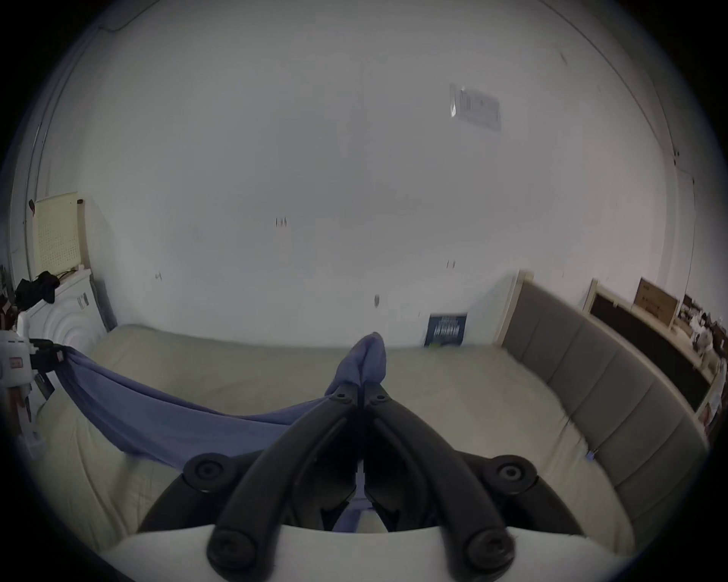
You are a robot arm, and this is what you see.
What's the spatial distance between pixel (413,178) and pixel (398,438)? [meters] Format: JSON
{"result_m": 0.725}
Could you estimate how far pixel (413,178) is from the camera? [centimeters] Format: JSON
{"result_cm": 63.4}
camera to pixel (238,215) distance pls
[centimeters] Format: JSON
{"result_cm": 62.8}
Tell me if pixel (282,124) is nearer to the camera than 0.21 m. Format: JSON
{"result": false}
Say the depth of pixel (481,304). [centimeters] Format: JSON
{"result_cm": 82.2}
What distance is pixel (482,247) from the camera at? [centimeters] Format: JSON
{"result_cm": 73.4}
